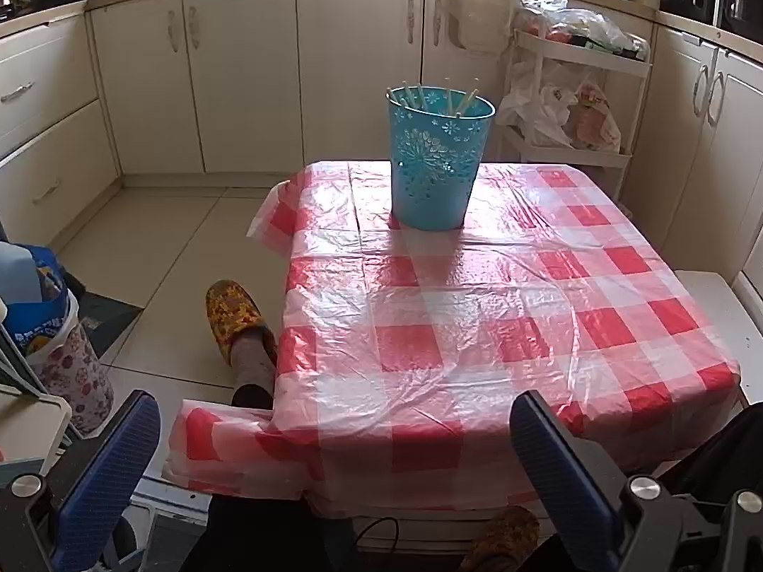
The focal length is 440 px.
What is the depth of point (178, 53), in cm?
124.8
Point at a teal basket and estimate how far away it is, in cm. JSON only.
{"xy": [435, 149], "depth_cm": 47.5}
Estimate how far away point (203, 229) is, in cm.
136.4
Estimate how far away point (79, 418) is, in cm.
73.6
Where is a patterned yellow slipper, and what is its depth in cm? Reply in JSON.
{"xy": [230, 312], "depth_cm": 91.0}
